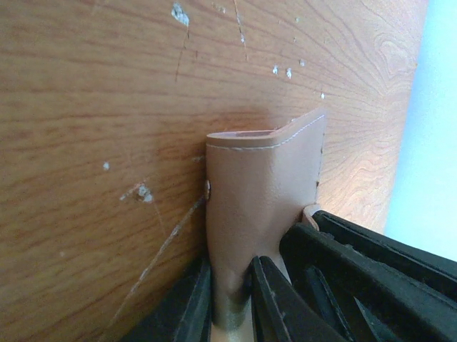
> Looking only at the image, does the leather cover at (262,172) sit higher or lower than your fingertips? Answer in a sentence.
In the image, the leather cover at (262,172) appears higher than the fingertips.
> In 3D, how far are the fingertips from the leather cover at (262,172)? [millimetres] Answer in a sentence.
Distance from the claw tips to the leather cover at (262,172) is estimated at 39 millimetres.
